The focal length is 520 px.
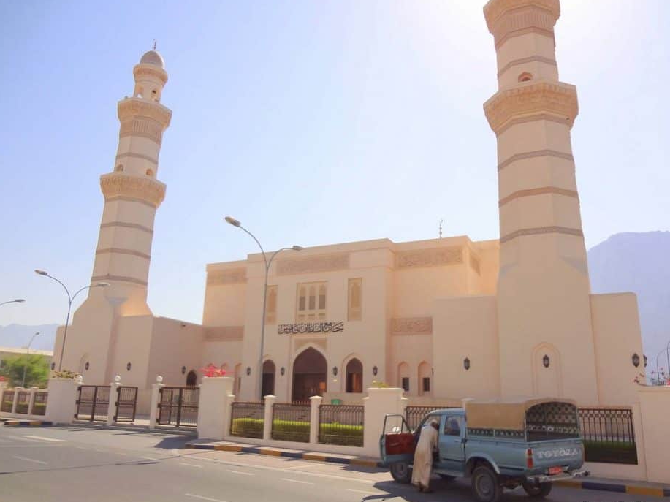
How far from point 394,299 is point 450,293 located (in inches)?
114

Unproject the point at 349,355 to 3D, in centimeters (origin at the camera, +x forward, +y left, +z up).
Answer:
(2548, -72, -511)

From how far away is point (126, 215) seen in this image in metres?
28.7

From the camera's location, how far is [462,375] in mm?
19773

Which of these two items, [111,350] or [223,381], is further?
[111,350]

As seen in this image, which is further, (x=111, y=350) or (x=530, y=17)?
(x=111, y=350)

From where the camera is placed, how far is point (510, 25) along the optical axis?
2098 cm

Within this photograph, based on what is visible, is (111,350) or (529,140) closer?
(529,140)

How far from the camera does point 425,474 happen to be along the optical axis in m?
8.76

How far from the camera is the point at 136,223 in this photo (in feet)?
94.9

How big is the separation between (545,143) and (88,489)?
1762cm

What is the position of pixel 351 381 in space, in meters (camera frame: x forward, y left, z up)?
(25.46, -0.79, -6.39)

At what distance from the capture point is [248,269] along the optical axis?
2914cm

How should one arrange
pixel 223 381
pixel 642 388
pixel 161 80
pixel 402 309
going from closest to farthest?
1. pixel 642 388
2. pixel 223 381
3. pixel 402 309
4. pixel 161 80

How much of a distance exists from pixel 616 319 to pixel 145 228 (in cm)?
2360

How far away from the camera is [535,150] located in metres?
19.1

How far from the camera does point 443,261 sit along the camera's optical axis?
25.2 meters

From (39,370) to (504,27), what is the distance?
5254cm

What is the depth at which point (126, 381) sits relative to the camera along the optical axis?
27470mm

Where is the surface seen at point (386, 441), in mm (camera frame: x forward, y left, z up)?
(9857, -983, -3608)

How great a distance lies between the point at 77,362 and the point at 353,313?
1524 centimetres

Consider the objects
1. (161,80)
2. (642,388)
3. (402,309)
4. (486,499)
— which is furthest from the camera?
(161,80)

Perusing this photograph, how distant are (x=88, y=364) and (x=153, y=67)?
17077mm
